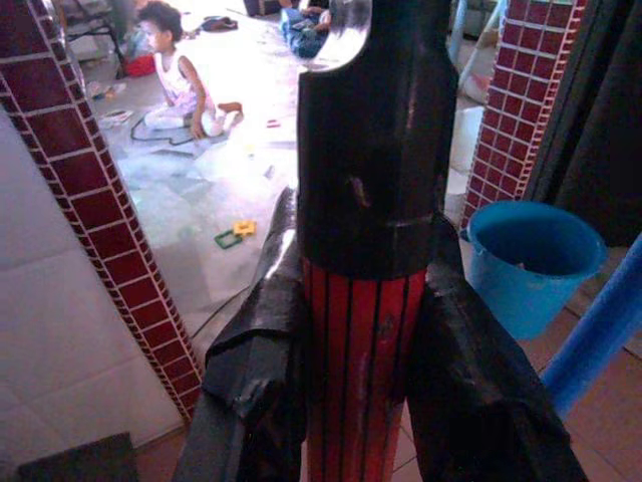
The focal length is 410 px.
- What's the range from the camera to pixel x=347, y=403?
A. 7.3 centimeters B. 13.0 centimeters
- A. 7.3 centimeters
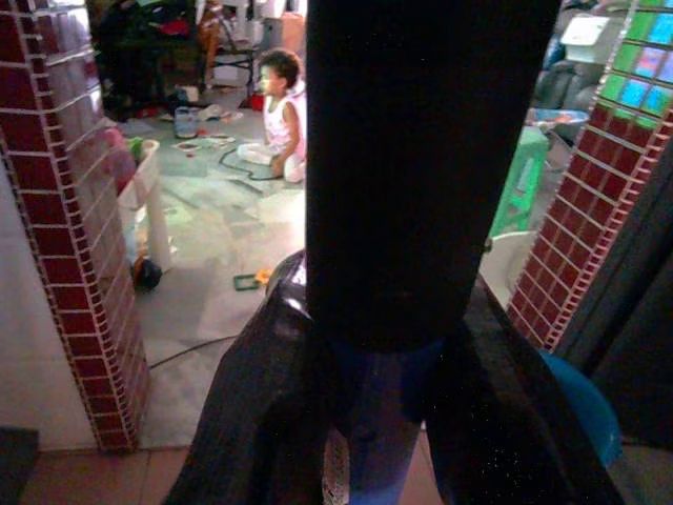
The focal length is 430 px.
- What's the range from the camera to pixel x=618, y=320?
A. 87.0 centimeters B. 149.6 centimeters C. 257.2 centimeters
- A. 87.0 centimeters
